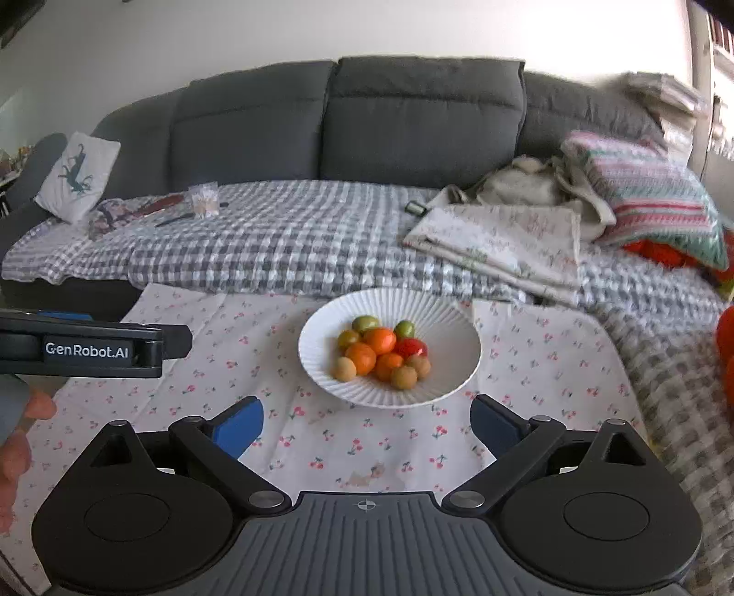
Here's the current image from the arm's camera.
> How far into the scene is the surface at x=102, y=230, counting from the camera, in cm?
76.7 centimeters
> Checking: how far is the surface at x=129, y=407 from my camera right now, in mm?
352 millimeters
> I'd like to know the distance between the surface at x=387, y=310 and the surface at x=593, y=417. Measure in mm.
302 millimeters
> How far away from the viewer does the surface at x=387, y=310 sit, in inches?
18.5 inches
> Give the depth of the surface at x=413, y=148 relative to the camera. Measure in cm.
86.3 centimeters
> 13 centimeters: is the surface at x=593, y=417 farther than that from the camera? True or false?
True
